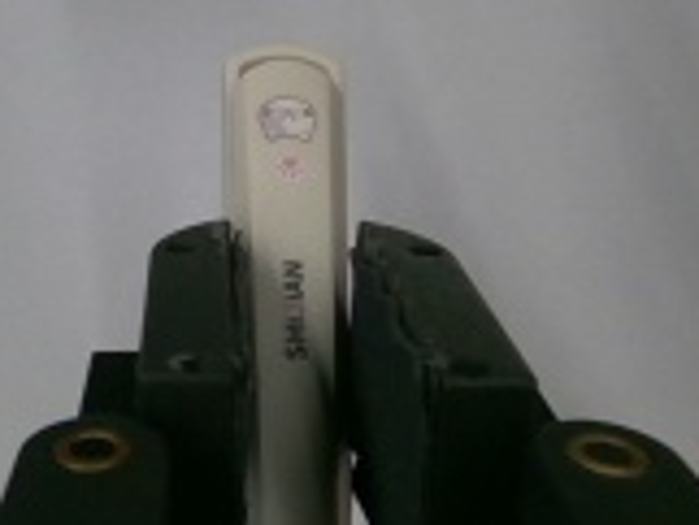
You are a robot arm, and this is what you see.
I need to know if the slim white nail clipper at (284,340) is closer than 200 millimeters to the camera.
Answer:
Yes.
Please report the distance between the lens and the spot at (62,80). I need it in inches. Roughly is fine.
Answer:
Approx. 8 inches.
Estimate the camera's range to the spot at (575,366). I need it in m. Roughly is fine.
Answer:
Approx. 0.18 meters.
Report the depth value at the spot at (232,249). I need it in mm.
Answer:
Approx. 95 millimeters.
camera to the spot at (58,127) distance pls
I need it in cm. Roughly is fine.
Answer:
Approx. 20 centimeters.
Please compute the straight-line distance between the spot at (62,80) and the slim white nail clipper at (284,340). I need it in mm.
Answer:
Approx. 137 millimeters.
